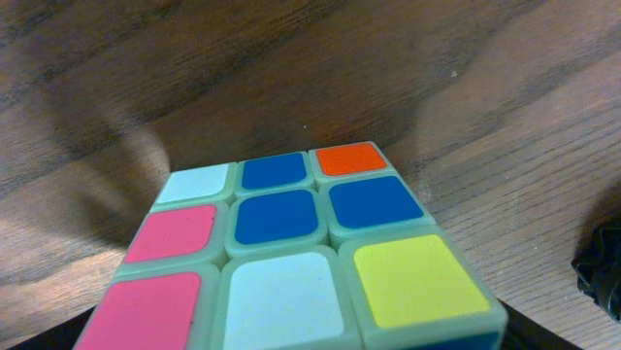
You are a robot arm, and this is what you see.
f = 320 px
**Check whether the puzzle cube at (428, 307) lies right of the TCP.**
yes

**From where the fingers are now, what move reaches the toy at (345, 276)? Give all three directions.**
0.7 centimetres to the right, 3.5 centimetres up and 3.3 centimetres back, relative to the hand.

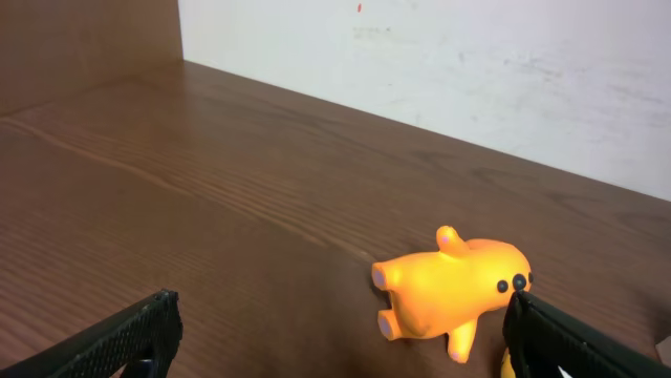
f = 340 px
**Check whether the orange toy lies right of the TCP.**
yes

